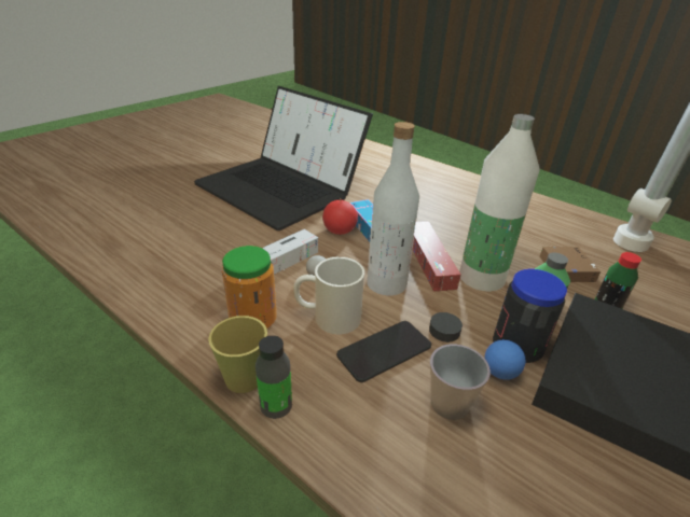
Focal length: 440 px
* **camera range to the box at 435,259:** 84.6 cm
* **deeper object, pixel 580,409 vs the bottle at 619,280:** the bottle at 619,280
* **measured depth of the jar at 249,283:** 65.6 cm
